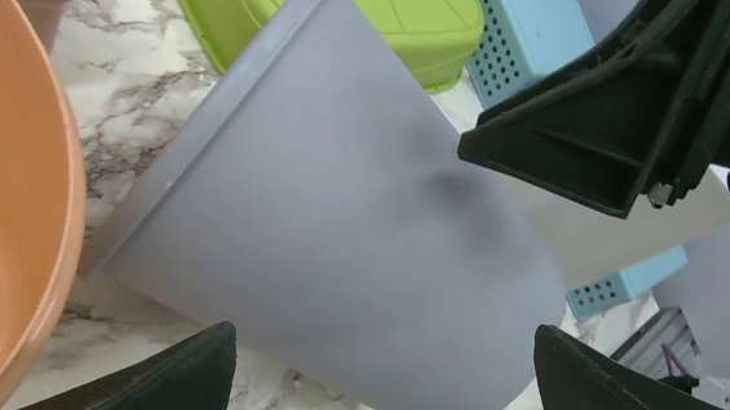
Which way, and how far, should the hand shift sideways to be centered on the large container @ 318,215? 3.8 cm to the left
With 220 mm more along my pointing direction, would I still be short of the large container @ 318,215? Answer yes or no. No
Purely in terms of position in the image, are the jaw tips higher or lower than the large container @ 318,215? Lower
